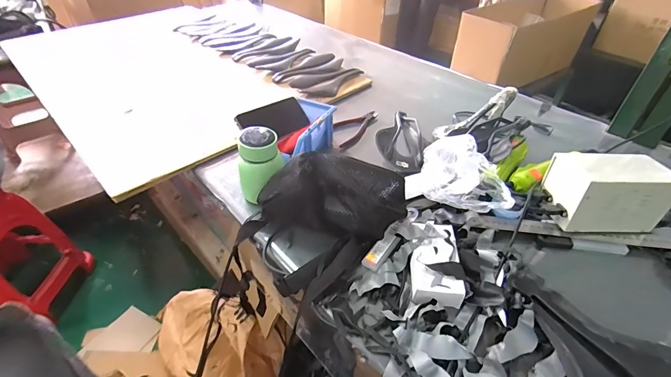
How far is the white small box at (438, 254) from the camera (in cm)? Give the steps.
Edges: (440, 224), (445, 306)
Actual size ≈ 11.5 cm
Size in the image = √((445 − 440)² + (306 − 224)²) = 82 px
Focal length ≈ 340 px
Distance from the camera = focal length × actual size ÷ size in the image = 340 × 11.5 ÷ 82 = 47.7 cm
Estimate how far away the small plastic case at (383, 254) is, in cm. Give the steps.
Edges: (394, 235), (367, 268)
Actual size ≈ 6.3 cm
Size in the image = √((394 − 367)² + (268 − 235)²) = 43 px
Distance from the camera = focal length × actual size ÷ size in the image = 340 × 6.3 ÷ 43 = 49.8 cm
